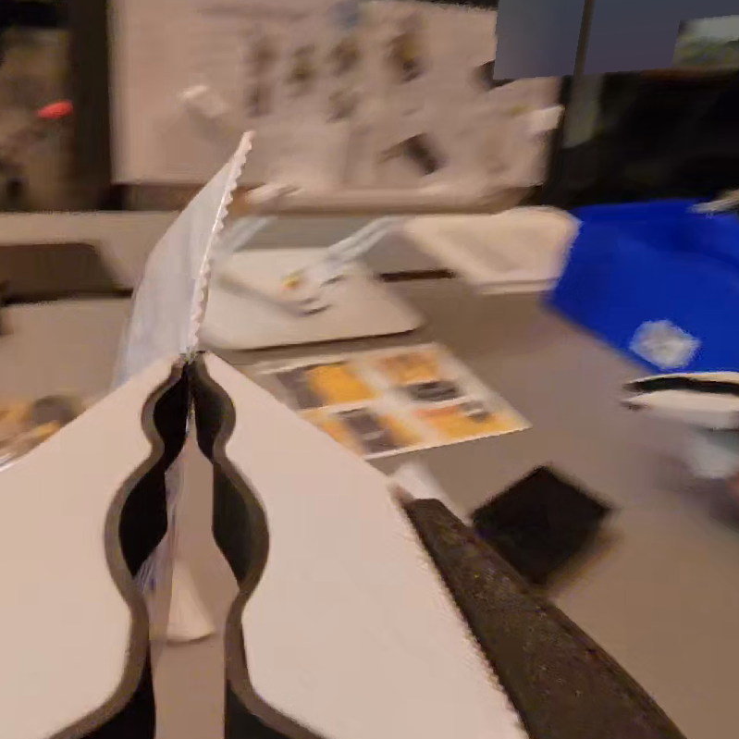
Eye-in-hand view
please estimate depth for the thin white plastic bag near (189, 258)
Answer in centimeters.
14.5 cm.
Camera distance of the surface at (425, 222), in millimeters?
996 mm.
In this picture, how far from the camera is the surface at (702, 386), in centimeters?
60.3 cm.
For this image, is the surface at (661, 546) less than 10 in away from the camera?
No.
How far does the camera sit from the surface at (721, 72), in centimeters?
299.1 cm.
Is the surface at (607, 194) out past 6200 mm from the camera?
No.
